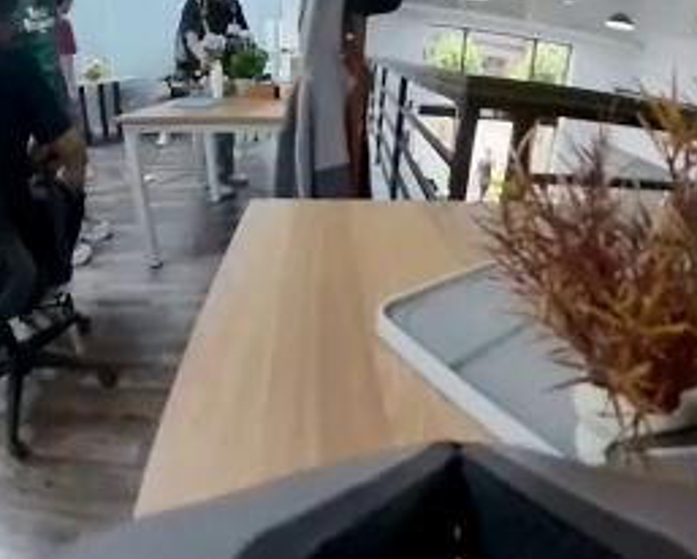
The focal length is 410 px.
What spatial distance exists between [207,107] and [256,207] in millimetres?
1407

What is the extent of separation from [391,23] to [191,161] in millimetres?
3853

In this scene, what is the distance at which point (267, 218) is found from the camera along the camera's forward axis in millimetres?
738

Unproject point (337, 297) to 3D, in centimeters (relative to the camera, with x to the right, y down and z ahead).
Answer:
(-1.4, 2.2, 52.1)

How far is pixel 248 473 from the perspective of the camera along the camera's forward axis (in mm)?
308

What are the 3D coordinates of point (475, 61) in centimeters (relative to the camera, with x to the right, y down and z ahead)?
(184.4, -335.0, 549.4)

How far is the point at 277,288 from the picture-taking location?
0.536 m

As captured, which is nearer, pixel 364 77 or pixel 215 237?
pixel 364 77

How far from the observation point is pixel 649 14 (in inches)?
173.21

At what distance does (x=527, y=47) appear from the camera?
5.193 meters

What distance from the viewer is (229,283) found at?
1.795 feet

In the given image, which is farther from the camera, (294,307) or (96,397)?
(96,397)

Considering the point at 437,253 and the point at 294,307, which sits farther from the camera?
the point at 437,253

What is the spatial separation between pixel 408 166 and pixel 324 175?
82.1 cm

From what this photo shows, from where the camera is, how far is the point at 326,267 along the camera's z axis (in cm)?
58.9

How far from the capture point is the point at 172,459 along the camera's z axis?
317 millimetres

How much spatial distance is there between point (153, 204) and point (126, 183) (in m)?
0.674

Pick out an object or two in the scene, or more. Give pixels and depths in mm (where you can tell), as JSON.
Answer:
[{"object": "flower", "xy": [657, 278]}, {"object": "coat stand", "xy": [356, 109], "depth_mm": 1051}, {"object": "tray", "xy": [467, 343], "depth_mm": 415}]
